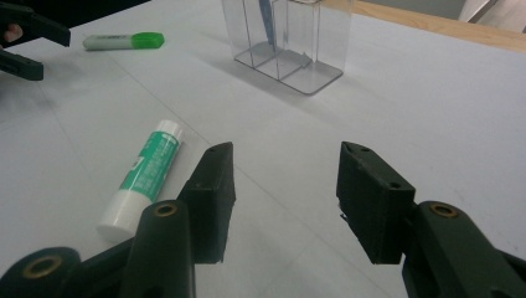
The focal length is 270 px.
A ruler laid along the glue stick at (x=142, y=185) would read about 4 in.
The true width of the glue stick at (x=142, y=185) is 1 in.
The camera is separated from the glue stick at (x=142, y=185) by 7 in.
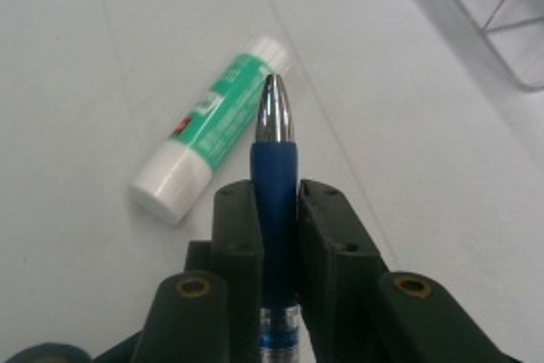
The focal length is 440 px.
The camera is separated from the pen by 4 in.
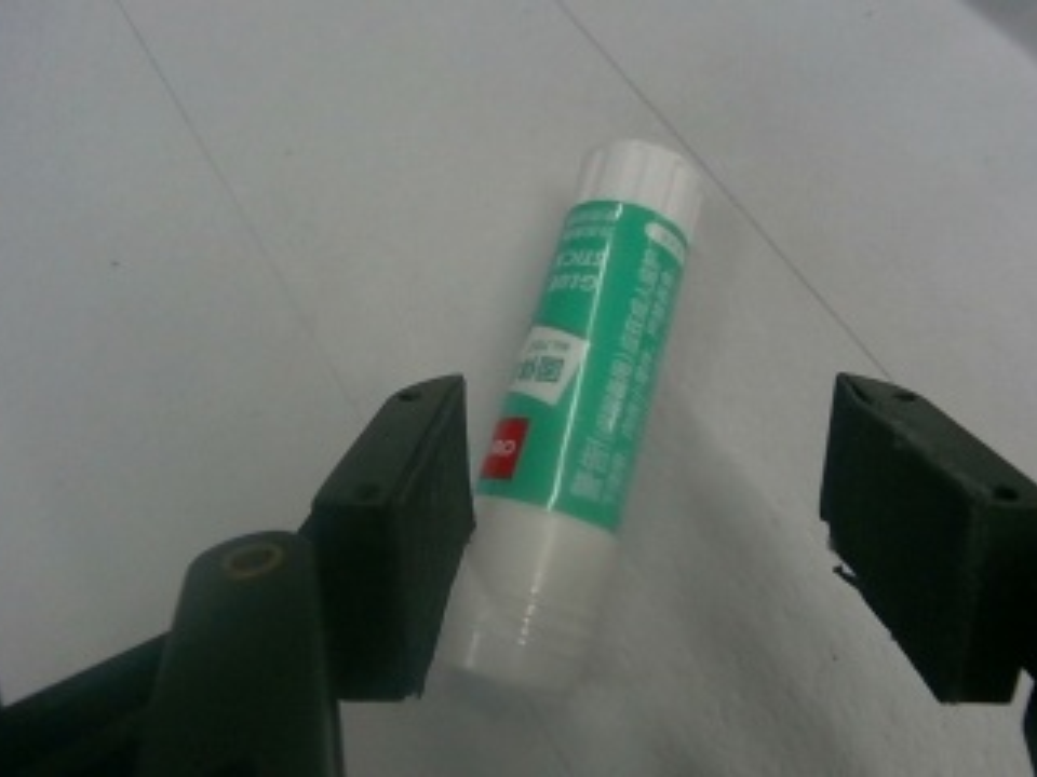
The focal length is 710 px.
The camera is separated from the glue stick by 4 in.
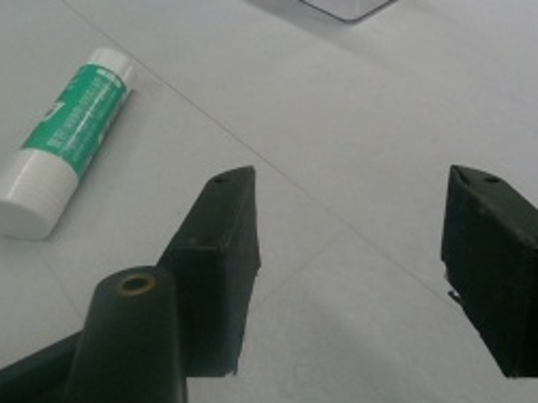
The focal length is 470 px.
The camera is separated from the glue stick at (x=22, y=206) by 6 in.
